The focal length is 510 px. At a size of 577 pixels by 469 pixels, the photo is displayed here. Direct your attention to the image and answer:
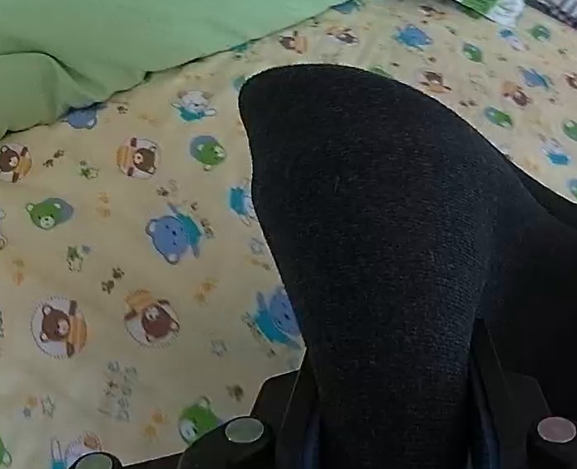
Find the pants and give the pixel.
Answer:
(411, 275)

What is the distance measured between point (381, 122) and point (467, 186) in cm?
2.3

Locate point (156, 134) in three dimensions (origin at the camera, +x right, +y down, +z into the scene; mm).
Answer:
(-89, -64, 325)

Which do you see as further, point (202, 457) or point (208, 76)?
point (208, 76)

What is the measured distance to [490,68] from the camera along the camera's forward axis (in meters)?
0.435

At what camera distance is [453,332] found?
93 millimetres

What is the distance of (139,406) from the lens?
22.3 centimetres

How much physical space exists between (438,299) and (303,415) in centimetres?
3.4

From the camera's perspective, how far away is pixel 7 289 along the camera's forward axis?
238mm

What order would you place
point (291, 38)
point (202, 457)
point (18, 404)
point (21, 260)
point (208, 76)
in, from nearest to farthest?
point (202, 457) < point (18, 404) < point (21, 260) < point (208, 76) < point (291, 38)

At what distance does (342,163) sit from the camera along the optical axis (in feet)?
0.328

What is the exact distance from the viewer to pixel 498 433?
75mm

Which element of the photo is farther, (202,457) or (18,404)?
(18,404)

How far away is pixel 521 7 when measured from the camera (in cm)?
47.0

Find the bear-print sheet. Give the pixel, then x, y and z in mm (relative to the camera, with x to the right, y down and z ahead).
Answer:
[80,292], at (-109, 30, 250)

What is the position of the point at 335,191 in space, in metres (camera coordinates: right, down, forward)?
(0.009, -0.008, 0.099)

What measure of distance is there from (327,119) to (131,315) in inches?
7.17

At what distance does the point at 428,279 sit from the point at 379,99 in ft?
0.135

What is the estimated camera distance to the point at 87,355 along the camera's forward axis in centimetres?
23.1
